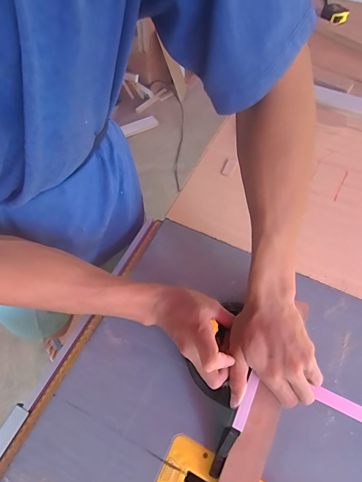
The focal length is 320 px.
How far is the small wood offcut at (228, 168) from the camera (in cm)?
63.3
